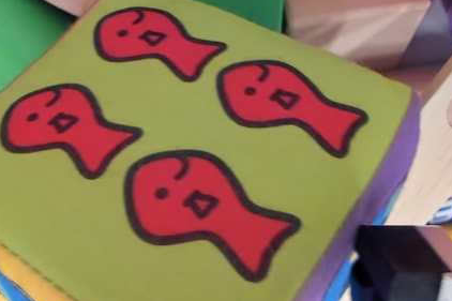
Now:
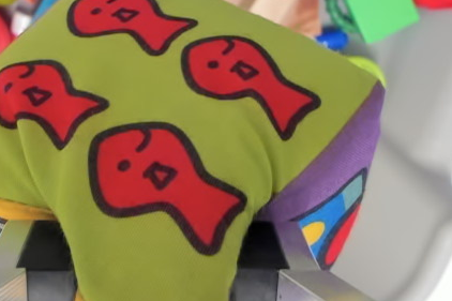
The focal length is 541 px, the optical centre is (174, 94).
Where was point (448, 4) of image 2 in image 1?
out of view
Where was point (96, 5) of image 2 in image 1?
moved
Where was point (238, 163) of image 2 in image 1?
moved
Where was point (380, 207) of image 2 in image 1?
out of view
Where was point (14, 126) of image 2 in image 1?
moved
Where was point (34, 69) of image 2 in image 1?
moved
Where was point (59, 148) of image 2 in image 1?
moved
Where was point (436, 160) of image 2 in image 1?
out of view
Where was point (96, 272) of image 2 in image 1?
moved
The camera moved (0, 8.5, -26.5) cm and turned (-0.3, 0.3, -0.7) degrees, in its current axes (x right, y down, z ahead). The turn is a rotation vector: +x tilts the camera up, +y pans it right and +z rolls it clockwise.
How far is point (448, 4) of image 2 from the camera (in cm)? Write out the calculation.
In image 1: out of view, so can't triangulate
Depth by eye ≈ 42.6 cm
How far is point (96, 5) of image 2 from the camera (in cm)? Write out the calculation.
In image 1: it moved, so can't triangulate
Depth by eye ≈ 13.4 cm
